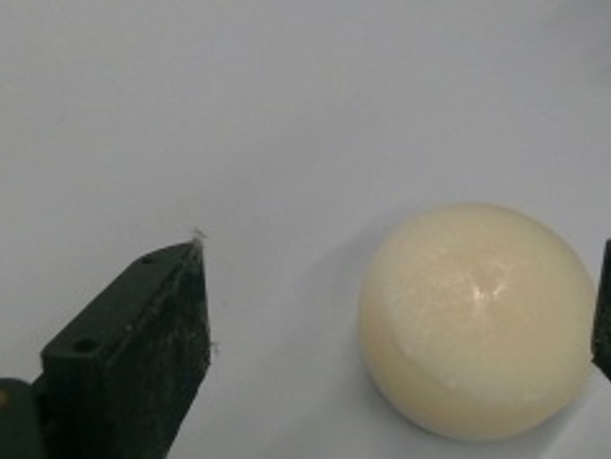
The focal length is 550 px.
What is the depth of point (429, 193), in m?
0.209
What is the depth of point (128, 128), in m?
0.221
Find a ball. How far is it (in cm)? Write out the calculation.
Position in the image: (475, 318)
Opposite edges: (476, 204), (476, 439)
Apparent size = 439 - 204 = 235 px
Actual size ≈ 6.6 cm
Distance = focal length * actual size / apparent size = 550 * 6.6 / 235 = 15.4 cm
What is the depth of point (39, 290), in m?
0.179
